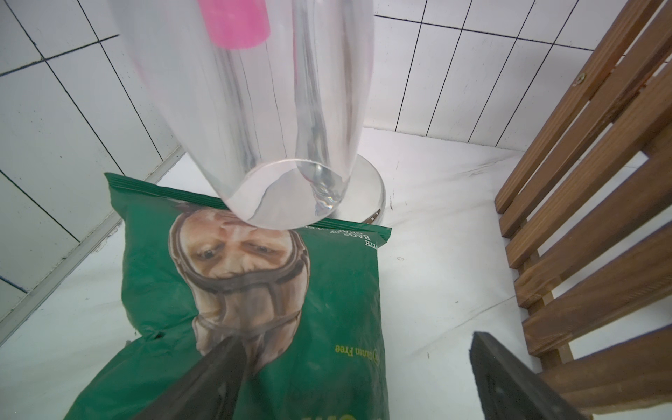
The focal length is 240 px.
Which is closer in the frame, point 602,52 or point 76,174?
point 602,52

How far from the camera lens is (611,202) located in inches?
5.99

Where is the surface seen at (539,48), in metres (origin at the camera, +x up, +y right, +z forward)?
(0.199, 0.250, 0.307)

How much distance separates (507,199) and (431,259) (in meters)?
0.124

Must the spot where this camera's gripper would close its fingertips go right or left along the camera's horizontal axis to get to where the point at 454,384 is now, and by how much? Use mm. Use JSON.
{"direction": "right", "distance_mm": 72}

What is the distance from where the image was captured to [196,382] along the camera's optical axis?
6.9 centimetres

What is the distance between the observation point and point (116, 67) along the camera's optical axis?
10.67 inches

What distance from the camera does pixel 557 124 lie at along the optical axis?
21.3 centimetres

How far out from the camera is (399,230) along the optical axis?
0.245m

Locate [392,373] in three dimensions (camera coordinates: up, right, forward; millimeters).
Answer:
(-103, 31, 160)

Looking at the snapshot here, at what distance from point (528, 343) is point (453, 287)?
6.4 cm

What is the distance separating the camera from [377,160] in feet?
1.057

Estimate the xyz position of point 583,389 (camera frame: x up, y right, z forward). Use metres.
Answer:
(-0.100, 0.142, 0.141)

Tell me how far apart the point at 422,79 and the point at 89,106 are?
40.8 cm

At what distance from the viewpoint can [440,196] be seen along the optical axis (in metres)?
0.287

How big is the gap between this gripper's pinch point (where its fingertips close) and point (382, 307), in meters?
0.101

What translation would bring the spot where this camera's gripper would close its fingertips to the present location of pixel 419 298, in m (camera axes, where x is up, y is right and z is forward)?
(-0.018, 0.060, 0.103)

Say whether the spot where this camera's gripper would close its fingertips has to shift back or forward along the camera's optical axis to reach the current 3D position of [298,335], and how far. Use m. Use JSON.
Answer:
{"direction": "forward", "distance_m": 0.025}

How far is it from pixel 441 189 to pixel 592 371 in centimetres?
19.5

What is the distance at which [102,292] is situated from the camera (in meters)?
0.181

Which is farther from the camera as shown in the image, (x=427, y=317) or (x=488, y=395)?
(x=427, y=317)

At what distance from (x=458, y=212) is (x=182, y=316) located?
266mm

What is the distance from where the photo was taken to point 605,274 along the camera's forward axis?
146 millimetres

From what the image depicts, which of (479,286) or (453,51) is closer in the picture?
(479,286)

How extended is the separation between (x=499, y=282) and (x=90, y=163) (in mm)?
438

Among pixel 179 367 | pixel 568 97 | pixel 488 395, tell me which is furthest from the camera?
pixel 568 97

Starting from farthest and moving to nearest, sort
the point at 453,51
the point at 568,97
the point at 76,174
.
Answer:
the point at 453,51 → the point at 76,174 → the point at 568,97
